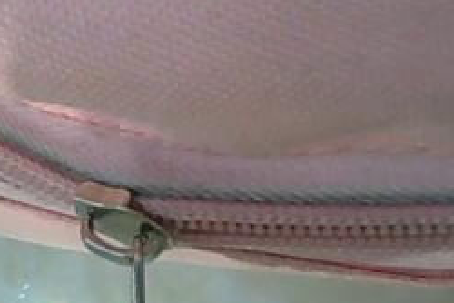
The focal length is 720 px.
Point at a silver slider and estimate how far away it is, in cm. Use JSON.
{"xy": [109, 222], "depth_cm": 9.5}
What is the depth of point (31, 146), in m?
0.098
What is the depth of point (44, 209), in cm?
10.5
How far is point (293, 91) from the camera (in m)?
0.080
